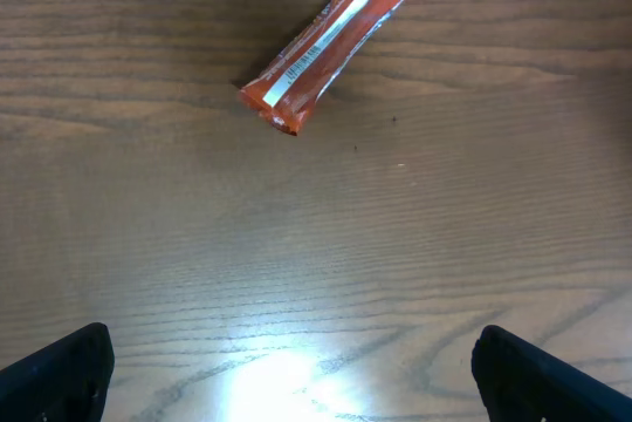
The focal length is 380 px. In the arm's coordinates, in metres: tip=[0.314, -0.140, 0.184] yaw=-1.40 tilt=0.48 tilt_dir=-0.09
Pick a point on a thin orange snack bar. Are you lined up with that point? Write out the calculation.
Thin orange snack bar: at (281, 94)
Spot straight below the gripper: (255, 259)
Error right in the picture ≈ 0.015 m
Error up in the picture ≈ 0.115 m
Picture right, in the arm's axes = (cos(yaw), sin(yaw)) = (cos(-1.40), sin(-1.40)) = (0.170, -0.985)
Picture up, in the arm's axes = (-sin(yaw), cos(yaw)) = (0.985, 0.170)
Move = error right * picture right + error up * picture up = 0.015 * (0.170, -0.985) + 0.115 * (0.985, 0.170) = (0.116, 0.005) m
Target = tip + move = (0.314, -0.140) + (0.116, 0.005) = (0.430, -0.135) m
Distance to move = sqrt(0.116^2 + 0.005^2) = 0.116 m
Lined up (within 0.02 m)? 0.116 >= 0.02, so no
